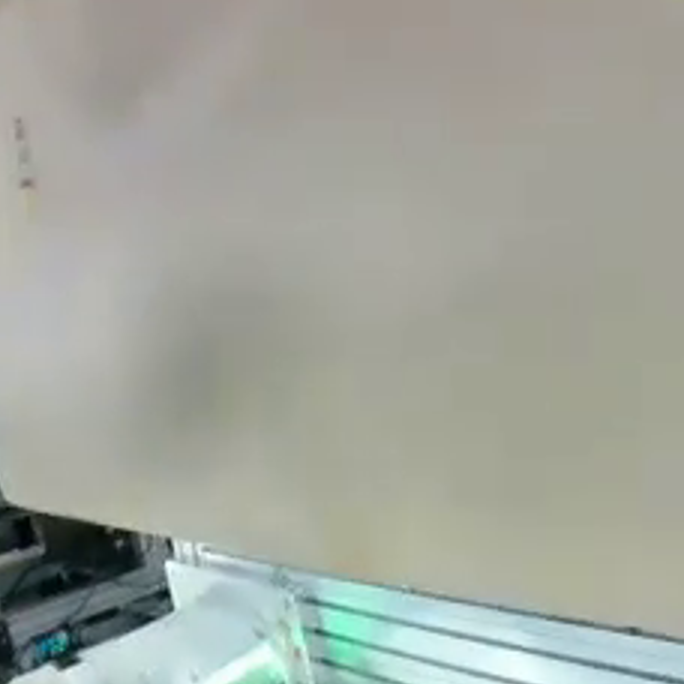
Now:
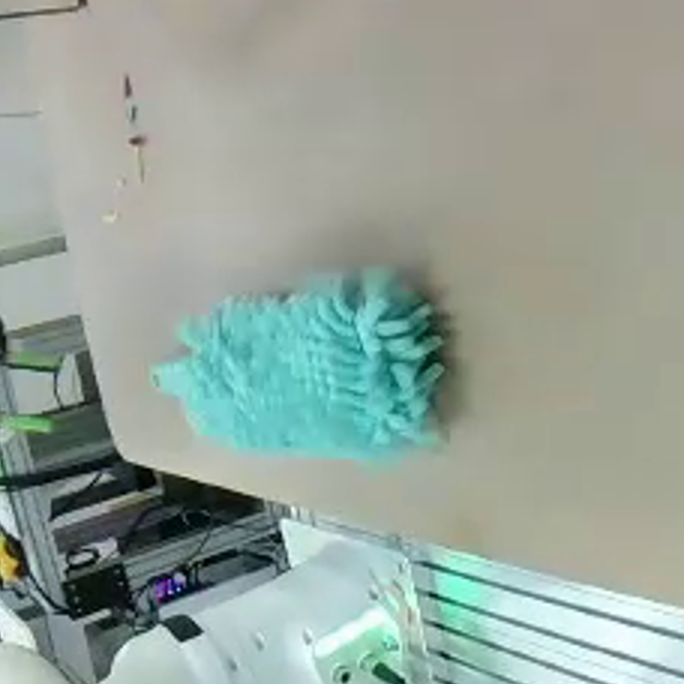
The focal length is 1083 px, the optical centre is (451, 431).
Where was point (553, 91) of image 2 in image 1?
[430, 122]
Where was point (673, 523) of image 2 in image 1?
[549, 533]
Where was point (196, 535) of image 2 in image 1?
[78, 593]
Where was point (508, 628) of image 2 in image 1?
[395, 660]
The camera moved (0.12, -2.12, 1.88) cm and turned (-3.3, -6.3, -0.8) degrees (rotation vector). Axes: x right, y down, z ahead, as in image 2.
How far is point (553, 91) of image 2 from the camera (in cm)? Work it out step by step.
Match in image 1: (430, 122)
Lens distortion: too large to triangulate
Estimated depth ≈ 46.4 cm
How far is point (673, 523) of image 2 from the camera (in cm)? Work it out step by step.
Match in image 1: (549, 533)
Lens distortion: small
With the camera's turn undone = (549, 533) rotated by (3.3, 6.3, 0.8) degrees = (669, 474)
Parallax in y = 474 − 523 = -49 px
Pixels from centre = 474 − 431 = 43 px
Depth = (focal length × move down − pixels from centre × move ahead) / parallax = (1083 × (-2.12) − 43 × 1.88) / (-49) = (-2295.96 − 80.84) / (-49) = -2376.8 / (-49) = 48.5 cm
